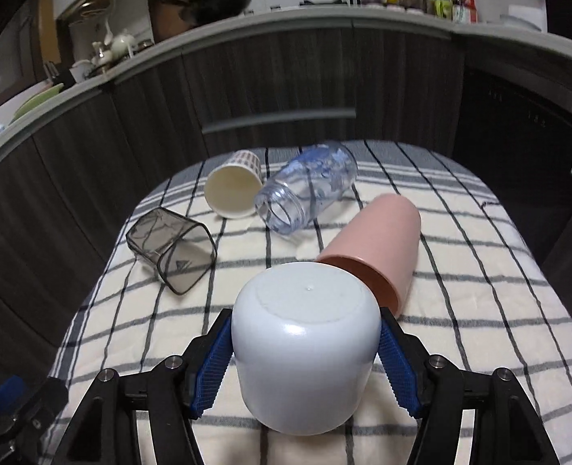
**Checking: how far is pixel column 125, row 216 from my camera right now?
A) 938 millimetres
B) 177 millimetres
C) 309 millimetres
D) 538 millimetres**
A

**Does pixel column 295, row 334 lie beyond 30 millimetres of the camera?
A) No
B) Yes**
B

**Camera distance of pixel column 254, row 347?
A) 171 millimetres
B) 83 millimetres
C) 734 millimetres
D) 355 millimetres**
B

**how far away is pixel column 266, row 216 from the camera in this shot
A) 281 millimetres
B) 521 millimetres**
A

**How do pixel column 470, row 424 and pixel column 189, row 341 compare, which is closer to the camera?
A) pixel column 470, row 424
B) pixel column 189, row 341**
A

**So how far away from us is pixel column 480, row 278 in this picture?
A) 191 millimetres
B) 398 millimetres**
A

